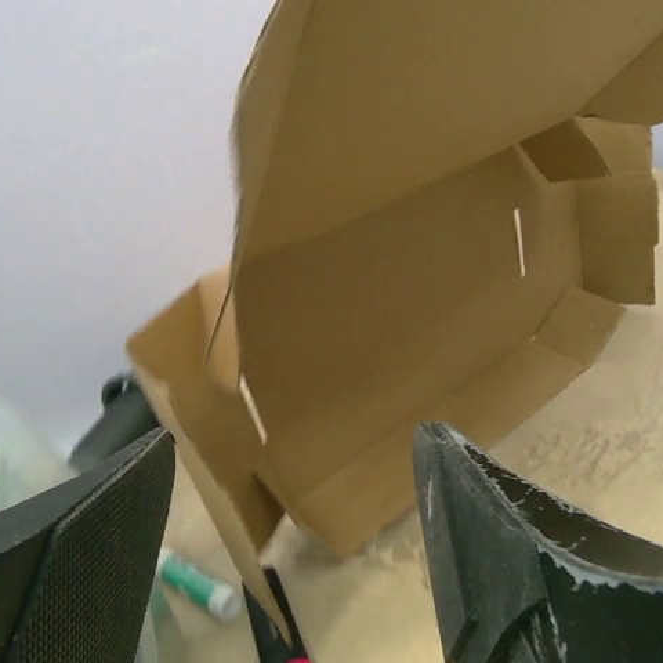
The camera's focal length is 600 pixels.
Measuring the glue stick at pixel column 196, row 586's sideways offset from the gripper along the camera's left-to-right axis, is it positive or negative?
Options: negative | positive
negative
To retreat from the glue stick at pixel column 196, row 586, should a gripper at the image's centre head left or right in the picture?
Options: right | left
right
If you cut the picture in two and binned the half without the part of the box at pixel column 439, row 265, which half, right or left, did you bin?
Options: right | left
left
